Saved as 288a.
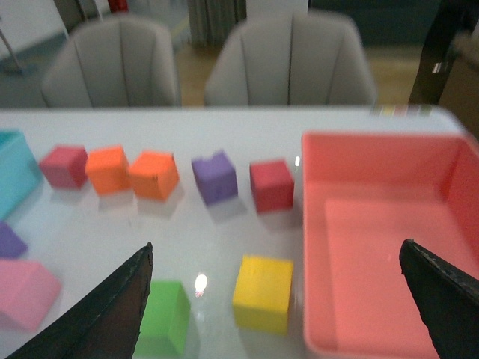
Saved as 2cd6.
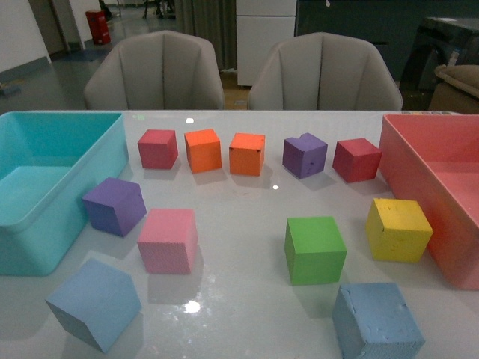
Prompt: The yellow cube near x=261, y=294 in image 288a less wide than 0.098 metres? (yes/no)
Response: yes

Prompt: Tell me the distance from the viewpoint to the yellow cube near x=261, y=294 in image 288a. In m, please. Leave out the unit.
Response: 0.332

